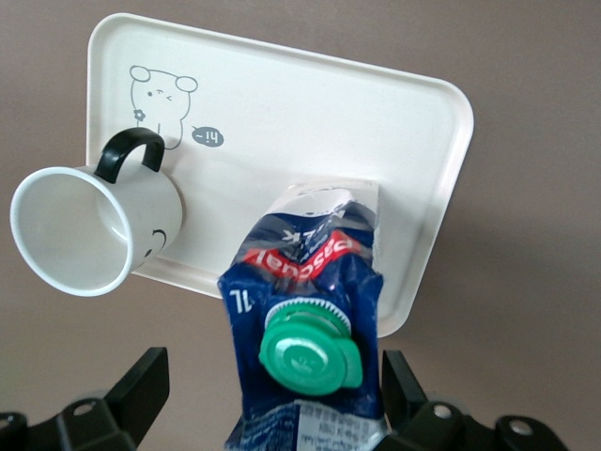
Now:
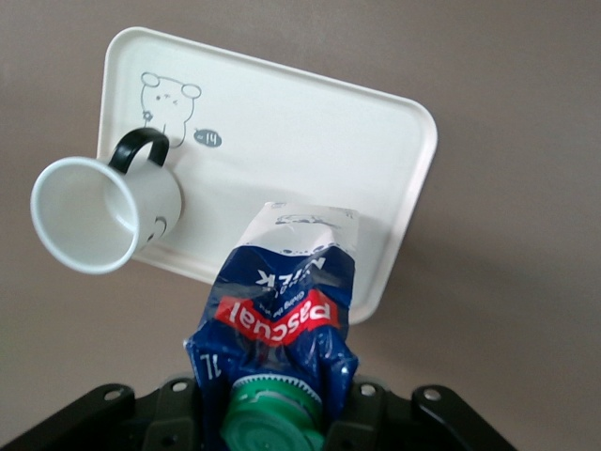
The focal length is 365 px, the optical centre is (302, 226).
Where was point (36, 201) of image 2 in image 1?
[16, 218]
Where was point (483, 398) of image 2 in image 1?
[531, 414]
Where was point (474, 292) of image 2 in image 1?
[519, 296]
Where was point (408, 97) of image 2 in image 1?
[437, 76]
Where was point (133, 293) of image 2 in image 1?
[136, 312]
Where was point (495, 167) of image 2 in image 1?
[541, 153]
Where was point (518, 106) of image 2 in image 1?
[569, 79]
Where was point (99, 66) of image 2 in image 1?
[82, 61]
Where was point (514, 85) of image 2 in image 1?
[563, 53]
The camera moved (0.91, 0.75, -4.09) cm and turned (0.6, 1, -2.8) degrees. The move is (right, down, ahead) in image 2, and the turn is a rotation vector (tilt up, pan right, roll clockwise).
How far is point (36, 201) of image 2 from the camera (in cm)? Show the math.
Same point in image 1: (16, 218)
Lens distortion: small
Corrected for the turn = (16, 218) rotated by (-0.6, -1, 2.8) degrees = (6, 207)
Parallax in x = 6 - 36 = -30 px
Pixels from centre = 6 - 302 = -296 px
Depth = (focal length × move right - pixels from centre × move ahead) / parallax = (365 × 0.91 - (-296) × (-4.09)) / (-30) = (332.15 - 1210.64) / (-30) = -878.49 / (-30) = 29.3 cm
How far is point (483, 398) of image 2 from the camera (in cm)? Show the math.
Same point in image 1: (531, 414)
Lens distortion: small
Corrected for the turn = (531, 414) rotated by (-0.6, -1, 2.8) degrees = (514, 428)
Parallax in x = 514 - 483 = 31 px
Pixels from centre = 514 - 302 = 212 px
Depth = (focal length × move right - pixels from centre × move ahead) / parallax = (365 × 0.91 - 212 × (-4.09)) / 31 = (332.15 - (-867.08)) / 31 = 1199.23 / 31 = 38.7 cm
